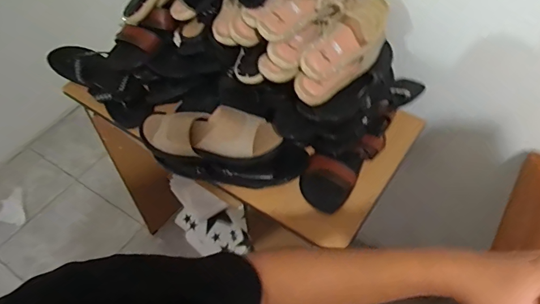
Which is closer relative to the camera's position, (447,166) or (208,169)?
(208,169)

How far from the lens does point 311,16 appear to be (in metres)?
0.737

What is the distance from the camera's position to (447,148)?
908 millimetres

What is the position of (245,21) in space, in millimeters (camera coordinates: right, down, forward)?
(-43, -231, 746)

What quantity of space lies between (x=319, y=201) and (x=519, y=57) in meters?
0.468

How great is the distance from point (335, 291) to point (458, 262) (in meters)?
0.107

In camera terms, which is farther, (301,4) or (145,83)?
(145,83)

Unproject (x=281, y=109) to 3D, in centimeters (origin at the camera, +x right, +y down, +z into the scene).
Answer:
(2.1, -8.3, 81.4)

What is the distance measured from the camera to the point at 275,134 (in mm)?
815

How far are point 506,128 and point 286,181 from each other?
1.515ft

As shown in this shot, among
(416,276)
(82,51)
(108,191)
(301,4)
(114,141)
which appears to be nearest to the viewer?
(416,276)

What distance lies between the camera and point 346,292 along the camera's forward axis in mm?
375

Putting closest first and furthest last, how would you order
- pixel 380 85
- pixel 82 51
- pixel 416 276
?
1. pixel 416 276
2. pixel 380 85
3. pixel 82 51

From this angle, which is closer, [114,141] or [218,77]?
[218,77]

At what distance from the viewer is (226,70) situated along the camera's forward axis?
0.878 metres

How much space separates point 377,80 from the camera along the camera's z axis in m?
0.775

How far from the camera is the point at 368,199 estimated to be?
0.823m

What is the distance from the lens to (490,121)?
0.862 meters

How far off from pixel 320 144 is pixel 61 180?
4.122ft

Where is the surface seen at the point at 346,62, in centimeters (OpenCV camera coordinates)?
(13.4, -15.7, 73.5)

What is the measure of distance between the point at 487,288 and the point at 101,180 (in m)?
1.627

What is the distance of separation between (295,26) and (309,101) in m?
0.133

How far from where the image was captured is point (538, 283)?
0.297m
